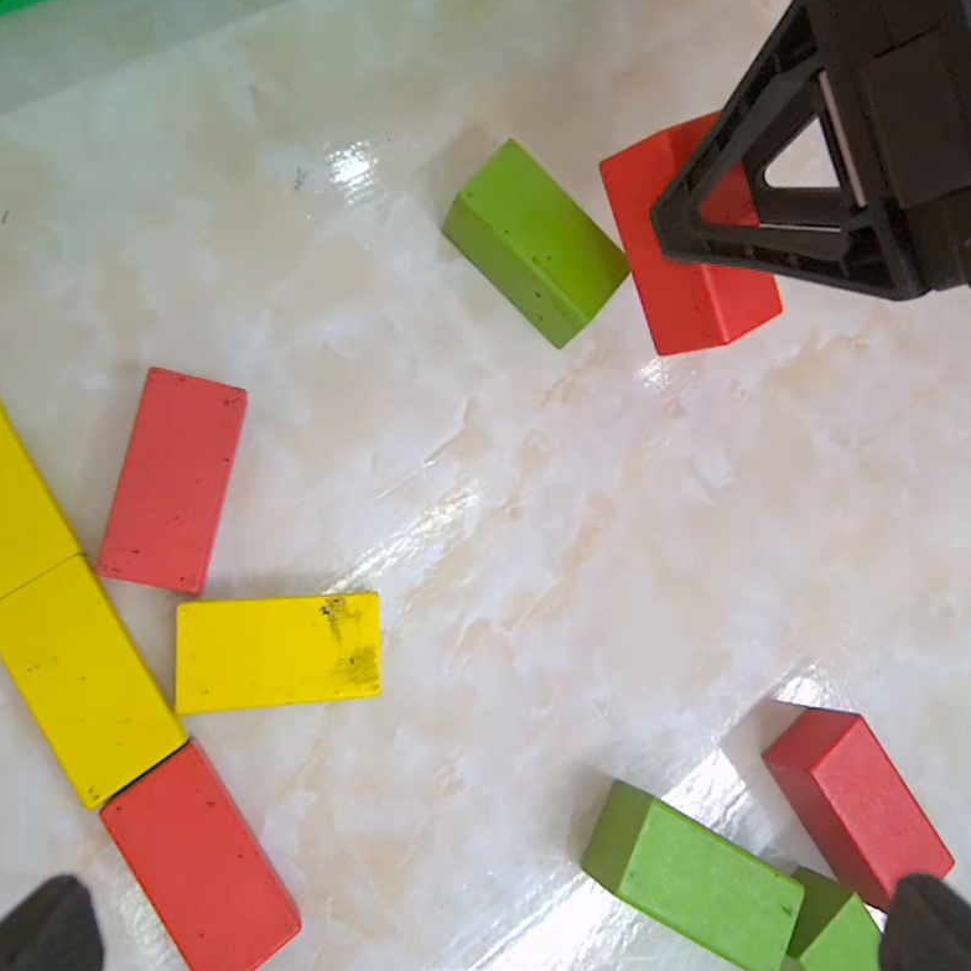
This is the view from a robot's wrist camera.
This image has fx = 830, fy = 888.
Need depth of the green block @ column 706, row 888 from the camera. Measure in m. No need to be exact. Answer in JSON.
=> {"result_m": 0.26}
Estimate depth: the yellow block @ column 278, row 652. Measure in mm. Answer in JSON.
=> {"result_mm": 248}
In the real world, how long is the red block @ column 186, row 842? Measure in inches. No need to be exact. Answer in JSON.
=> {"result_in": 2}
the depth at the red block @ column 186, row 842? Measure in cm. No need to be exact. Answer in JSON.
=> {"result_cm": 23}
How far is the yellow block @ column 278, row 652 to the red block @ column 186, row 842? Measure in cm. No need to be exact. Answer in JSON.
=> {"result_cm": 5}
